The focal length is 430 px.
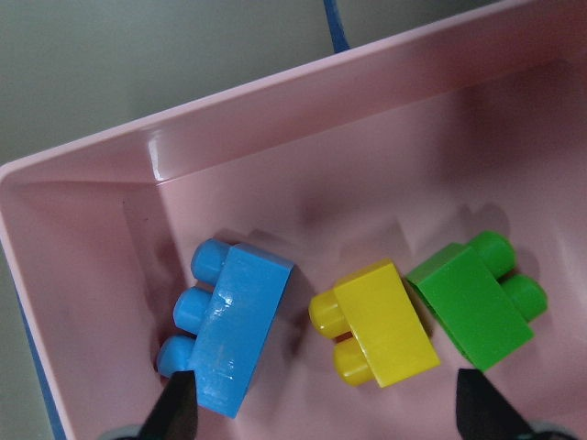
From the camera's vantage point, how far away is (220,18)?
10.73 inches

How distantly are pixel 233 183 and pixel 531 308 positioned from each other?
0.631ft

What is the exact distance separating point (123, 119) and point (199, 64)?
0.203 feet

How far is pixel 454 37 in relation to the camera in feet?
0.573

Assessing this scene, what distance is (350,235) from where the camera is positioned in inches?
10.75

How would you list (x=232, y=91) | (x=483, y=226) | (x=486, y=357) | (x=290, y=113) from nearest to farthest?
(x=232, y=91)
(x=290, y=113)
(x=486, y=357)
(x=483, y=226)

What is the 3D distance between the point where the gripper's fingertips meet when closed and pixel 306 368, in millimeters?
125

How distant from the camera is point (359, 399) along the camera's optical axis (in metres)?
0.278

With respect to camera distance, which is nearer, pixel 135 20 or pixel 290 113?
pixel 290 113

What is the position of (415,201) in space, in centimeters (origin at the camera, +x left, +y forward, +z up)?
(-7.6, 27.0, 1.3)

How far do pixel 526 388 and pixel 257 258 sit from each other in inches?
7.55

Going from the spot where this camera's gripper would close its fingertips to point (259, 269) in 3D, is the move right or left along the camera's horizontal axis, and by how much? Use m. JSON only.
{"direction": "left", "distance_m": 0.034}

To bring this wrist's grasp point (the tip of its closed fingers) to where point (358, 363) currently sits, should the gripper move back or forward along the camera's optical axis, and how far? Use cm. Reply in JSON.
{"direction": "forward", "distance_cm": 8.8}

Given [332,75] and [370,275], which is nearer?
[332,75]

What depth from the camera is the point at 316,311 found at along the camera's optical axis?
0.827 ft

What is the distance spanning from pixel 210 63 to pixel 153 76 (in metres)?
0.038

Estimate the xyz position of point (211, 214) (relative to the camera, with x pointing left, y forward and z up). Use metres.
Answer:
(0.055, 0.277, 0.005)

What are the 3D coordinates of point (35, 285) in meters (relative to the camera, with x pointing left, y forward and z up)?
(0.115, 0.187, -0.028)

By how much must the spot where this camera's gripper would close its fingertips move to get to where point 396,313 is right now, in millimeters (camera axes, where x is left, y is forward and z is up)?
(-44, 79, 5)

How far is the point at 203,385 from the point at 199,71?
0.641 feet

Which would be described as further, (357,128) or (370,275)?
(357,128)

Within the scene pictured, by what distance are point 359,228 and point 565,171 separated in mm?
132

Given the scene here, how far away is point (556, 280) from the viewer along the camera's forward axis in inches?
10.53

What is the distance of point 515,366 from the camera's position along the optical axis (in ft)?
0.889

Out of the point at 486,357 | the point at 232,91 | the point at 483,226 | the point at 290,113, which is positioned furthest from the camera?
the point at 483,226

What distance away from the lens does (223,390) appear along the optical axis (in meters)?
0.249

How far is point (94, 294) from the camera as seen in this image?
224 mm
